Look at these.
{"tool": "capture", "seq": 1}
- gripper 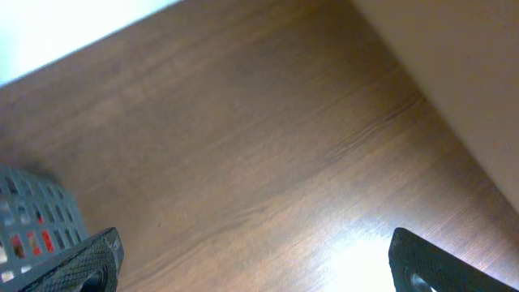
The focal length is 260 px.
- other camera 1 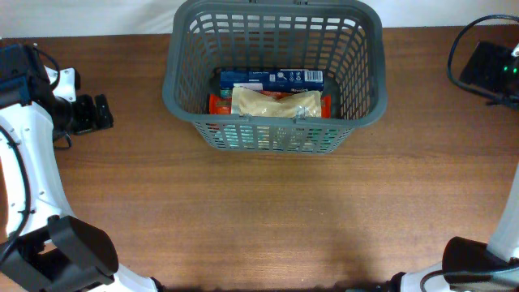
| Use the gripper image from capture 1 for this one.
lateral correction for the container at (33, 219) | left |
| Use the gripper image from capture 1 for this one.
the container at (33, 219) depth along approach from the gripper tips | 15 cm |
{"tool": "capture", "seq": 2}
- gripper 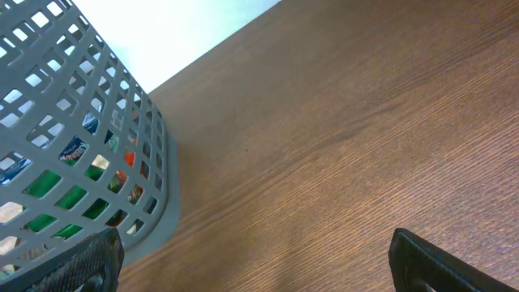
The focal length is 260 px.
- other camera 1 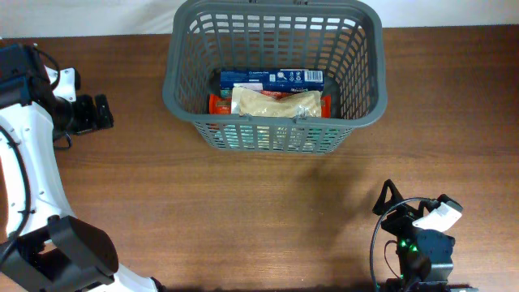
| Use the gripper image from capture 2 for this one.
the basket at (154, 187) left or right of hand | left |
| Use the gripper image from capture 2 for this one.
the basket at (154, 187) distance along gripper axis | 16 cm |
